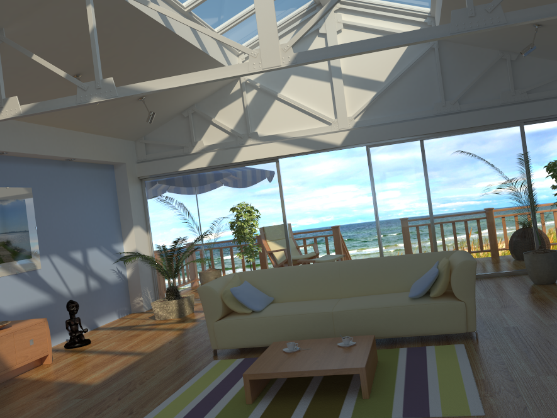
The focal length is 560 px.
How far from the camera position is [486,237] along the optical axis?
24.2ft

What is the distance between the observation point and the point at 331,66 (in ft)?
25.5

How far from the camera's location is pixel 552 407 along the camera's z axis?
301 cm

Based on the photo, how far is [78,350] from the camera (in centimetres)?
608

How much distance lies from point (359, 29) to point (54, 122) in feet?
13.8

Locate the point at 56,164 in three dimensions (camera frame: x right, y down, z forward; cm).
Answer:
(-276, -55, 696)

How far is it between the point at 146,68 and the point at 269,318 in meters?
3.31

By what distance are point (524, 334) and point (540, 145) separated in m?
3.63

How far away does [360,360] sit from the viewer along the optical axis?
3612 millimetres

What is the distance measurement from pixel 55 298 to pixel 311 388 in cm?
403

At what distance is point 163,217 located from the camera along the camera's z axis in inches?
337

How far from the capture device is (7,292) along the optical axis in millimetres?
5907

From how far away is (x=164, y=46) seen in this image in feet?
20.1

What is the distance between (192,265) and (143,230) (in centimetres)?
92

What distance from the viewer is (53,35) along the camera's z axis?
16.1 ft

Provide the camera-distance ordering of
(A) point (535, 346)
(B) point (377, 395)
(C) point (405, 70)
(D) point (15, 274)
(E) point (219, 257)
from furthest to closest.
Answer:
(E) point (219, 257)
(C) point (405, 70)
(D) point (15, 274)
(A) point (535, 346)
(B) point (377, 395)

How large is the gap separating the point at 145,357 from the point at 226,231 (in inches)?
126

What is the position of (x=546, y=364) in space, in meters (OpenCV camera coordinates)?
(1.78, 1.03, 3.69)

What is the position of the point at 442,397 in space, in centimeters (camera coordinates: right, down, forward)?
(98, 112, 333)

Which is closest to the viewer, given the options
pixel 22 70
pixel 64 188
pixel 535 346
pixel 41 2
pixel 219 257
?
pixel 535 346

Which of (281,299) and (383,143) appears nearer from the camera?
(281,299)

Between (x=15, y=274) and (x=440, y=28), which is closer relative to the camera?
(x=440, y=28)
